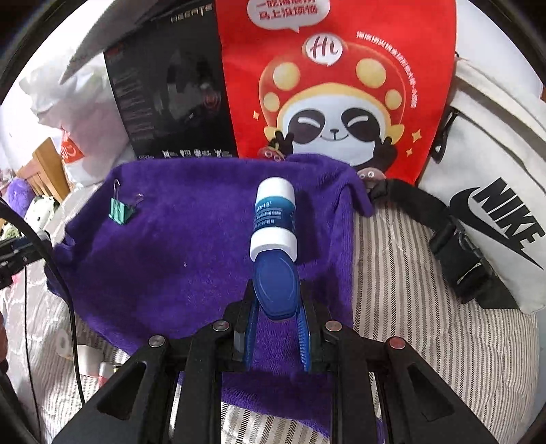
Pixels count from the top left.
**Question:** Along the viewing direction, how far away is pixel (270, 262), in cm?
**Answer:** 10.7 centimeters.

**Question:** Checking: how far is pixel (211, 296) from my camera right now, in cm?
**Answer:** 15.5 centimeters.

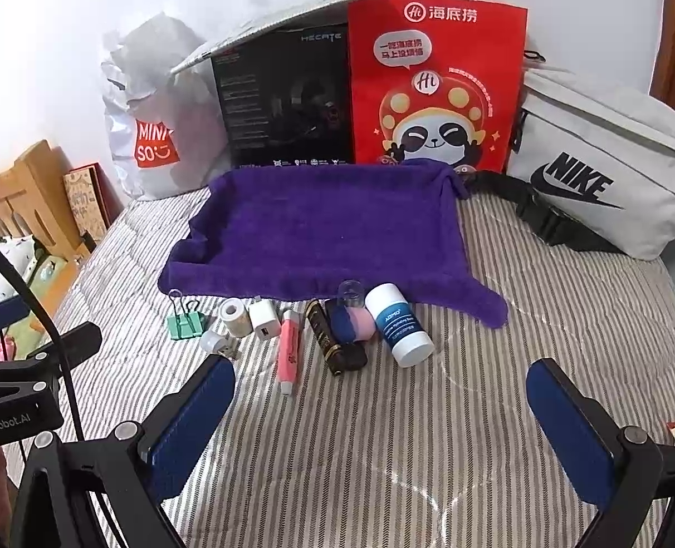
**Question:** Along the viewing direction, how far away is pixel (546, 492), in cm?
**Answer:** 19.2 centimeters.

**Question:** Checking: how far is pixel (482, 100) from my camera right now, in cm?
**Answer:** 38.0 centimeters.

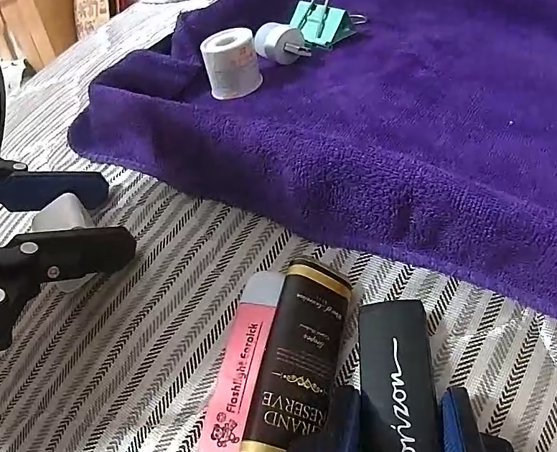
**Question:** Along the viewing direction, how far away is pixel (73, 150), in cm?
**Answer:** 24.0 centimeters.

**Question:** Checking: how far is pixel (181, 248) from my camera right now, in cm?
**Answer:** 17.7 centimeters.

